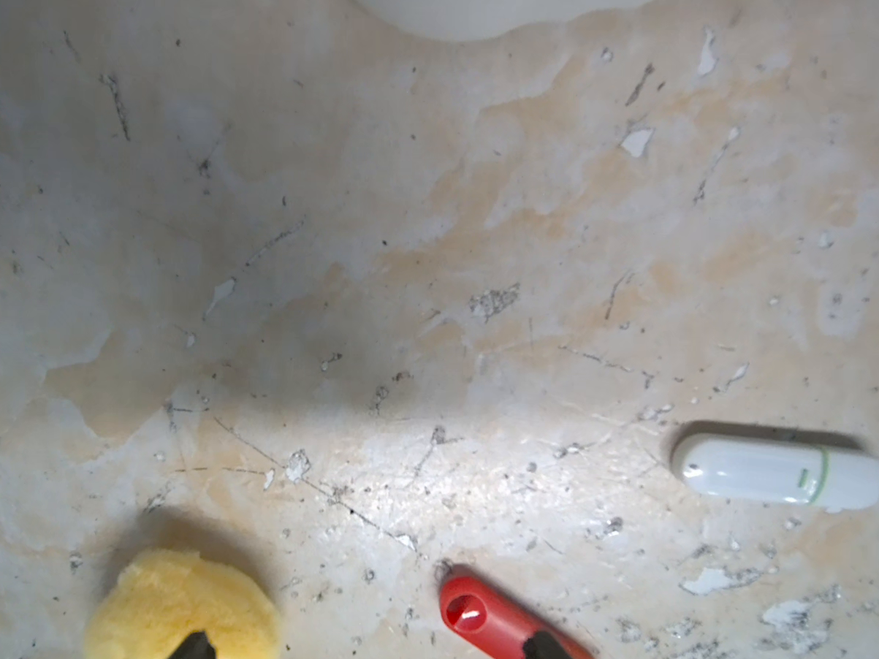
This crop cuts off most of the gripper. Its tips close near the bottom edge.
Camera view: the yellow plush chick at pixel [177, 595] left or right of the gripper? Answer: left
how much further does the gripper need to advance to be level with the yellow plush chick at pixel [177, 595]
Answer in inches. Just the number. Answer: 1.6
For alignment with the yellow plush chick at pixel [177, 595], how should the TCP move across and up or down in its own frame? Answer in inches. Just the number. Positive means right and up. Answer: [-2.4, -1.3]
